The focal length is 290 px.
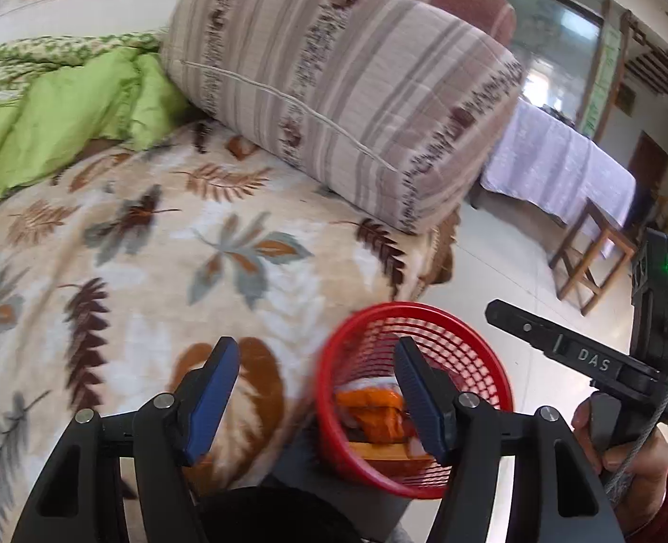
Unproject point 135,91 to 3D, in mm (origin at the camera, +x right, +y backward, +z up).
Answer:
(-488, -500, 449)

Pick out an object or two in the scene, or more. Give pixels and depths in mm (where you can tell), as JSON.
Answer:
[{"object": "green quilt", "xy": [33, 125]}, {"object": "large striped cushion", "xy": [343, 91], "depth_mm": 360}, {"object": "leaf-print blanket", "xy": [152, 253], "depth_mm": 299}, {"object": "wooden stool", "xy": [595, 253]}, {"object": "cloth-covered table", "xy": [557, 168], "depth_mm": 1243}]

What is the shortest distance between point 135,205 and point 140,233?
7.6 centimetres

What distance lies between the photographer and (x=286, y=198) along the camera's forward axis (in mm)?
442

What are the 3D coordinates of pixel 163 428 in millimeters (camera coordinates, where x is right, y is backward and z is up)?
(-44, -59, -42)

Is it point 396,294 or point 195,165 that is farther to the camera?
point 195,165

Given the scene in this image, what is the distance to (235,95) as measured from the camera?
48.3cm

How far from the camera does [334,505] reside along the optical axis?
0.915 feet

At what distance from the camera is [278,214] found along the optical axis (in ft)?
1.330

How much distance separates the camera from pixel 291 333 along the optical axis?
0.274 metres

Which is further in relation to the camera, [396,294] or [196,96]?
[196,96]

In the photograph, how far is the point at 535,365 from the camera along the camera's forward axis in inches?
33.29

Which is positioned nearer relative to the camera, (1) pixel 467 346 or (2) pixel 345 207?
(1) pixel 467 346

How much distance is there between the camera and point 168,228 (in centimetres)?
34.0

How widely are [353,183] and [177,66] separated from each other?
0.532 meters

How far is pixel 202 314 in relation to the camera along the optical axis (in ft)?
0.842

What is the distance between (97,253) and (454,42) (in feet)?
1.706

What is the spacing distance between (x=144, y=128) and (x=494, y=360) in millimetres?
728
